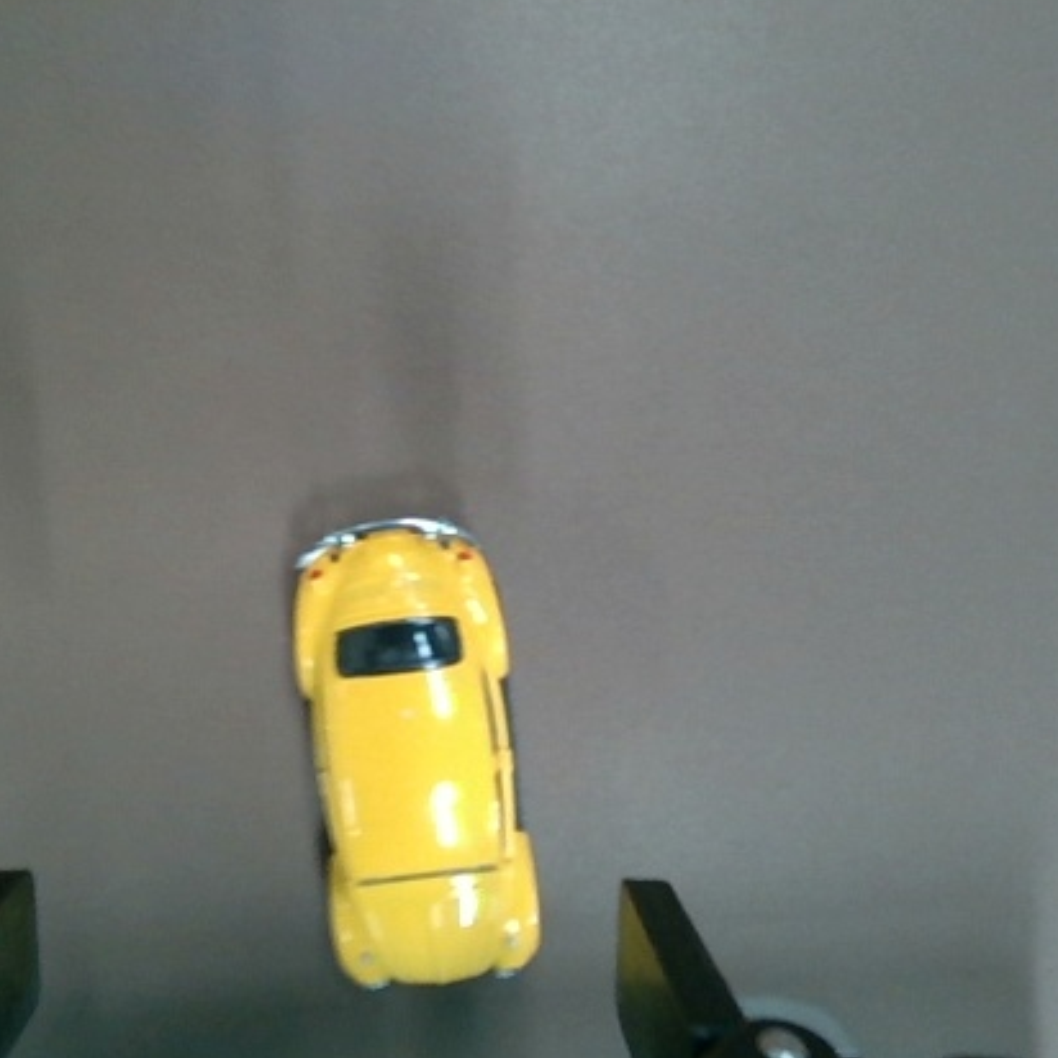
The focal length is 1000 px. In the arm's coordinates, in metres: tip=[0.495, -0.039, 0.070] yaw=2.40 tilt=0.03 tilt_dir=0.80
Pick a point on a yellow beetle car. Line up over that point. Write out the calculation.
Yellow beetle car: at (414, 748)
Spot straight below the gripper: (347, 800)
Offset right in the picture ≈ 0.014 m
Offset up in the picture ≈ 0.011 m
Picture right, in the arm's axes = (cos(yaw), sin(yaw)) = (cos(2.40), sin(2.40)) = (-0.737, 0.675)
Picture up, in the arm's axes = (-sin(yaw), cos(yaw)) = (-0.675, -0.737)
Move = offset right * picture right + offset up * picture up = 0.014 * (-0.737, 0.675) + 0.011 * (-0.675, -0.737) = (-0.018, 0.001) m
Target = tip + move = (0.495, -0.039) + (-0.018, 0.001) = (0.477, -0.038) m
Distance to move = sqrt((-0.018)^2 + 0.001^2) = 0.018 m
Lined up before the move (within 0.02 m)? 0.018 < 0.02, so yes
